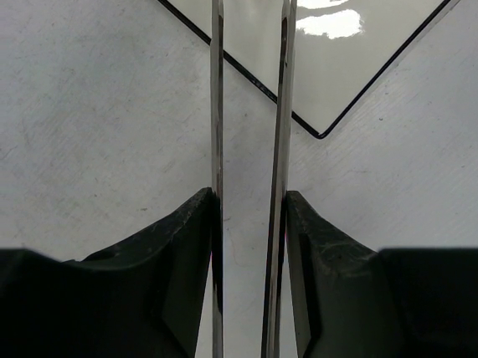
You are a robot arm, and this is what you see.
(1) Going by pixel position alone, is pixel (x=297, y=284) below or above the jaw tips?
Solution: Pixel (x=297, y=284) appears below the jaw tips in the photo.
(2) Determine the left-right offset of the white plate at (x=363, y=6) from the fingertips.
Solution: Roughly 6.1 centimeters right for the white plate at (x=363, y=6).
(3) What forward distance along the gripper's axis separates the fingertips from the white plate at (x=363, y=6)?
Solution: Roughly 9.9 centimeters.
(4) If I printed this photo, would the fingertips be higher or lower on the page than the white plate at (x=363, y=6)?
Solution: In the photo, the fingertips appear lower than the white plate at (x=363, y=6).
